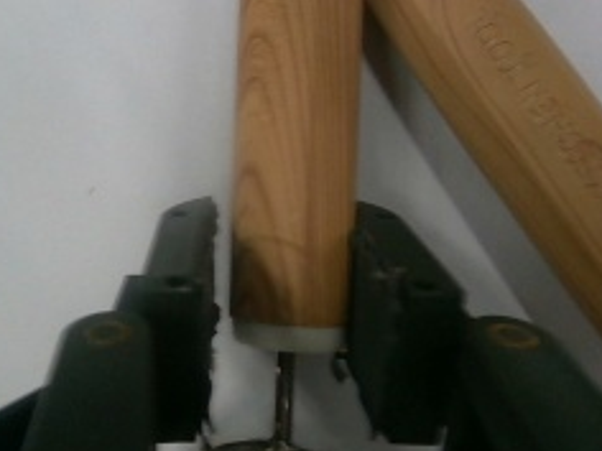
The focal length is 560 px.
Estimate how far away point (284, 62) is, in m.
0.087
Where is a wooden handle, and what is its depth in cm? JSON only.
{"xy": [299, 72], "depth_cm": 8.7}
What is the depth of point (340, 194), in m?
0.088
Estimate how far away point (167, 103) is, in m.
0.128
